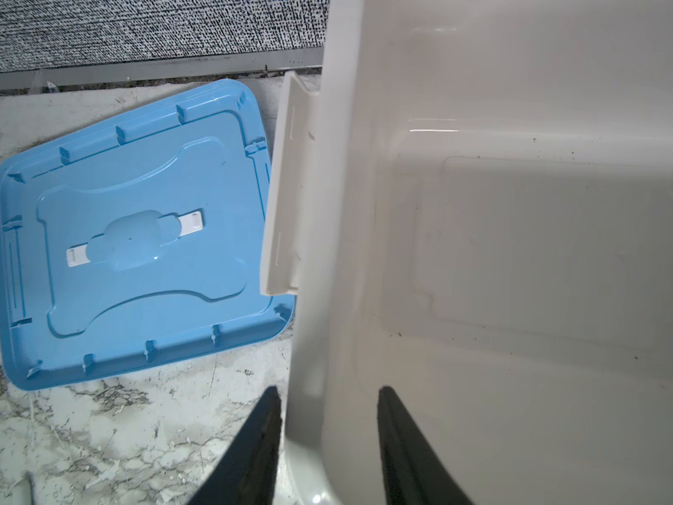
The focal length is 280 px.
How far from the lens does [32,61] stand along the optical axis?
1.115 feet

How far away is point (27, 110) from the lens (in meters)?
0.33

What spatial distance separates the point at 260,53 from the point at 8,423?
482 millimetres

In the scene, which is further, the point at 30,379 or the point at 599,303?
the point at 30,379

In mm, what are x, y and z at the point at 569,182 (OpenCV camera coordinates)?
(180, -51, 222)

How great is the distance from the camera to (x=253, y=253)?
27.5 centimetres

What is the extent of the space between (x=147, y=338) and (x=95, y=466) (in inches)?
5.57

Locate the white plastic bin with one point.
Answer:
(550, 110)

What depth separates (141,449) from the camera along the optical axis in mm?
291

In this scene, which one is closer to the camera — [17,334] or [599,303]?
[599,303]

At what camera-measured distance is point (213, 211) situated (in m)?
0.28

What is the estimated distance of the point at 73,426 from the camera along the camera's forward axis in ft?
1.00

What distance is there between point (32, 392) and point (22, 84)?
0.36 metres

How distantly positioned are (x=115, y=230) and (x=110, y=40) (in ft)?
0.67

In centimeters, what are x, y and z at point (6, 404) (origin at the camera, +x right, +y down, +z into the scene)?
(-37.5, 16.2, 31.7)

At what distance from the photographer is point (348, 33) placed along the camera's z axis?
0.09m

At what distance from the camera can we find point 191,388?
0.29 metres

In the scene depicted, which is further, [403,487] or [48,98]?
[48,98]
